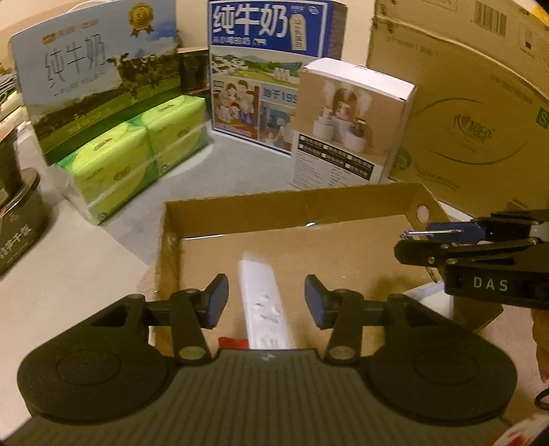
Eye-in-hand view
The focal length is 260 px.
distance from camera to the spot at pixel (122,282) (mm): 253
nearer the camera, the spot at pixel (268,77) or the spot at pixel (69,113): spot at pixel (69,113)
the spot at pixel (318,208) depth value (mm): 305
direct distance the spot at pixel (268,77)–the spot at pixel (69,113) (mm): 308
